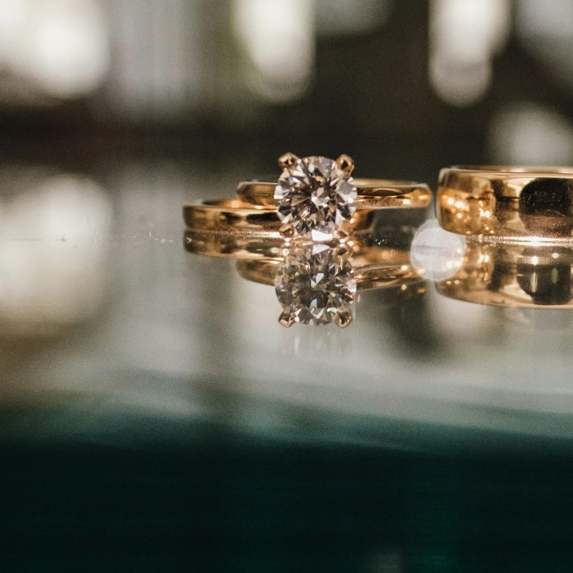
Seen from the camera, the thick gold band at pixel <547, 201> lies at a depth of 4.4 inches.
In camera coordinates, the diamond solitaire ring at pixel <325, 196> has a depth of 4.4 inches.
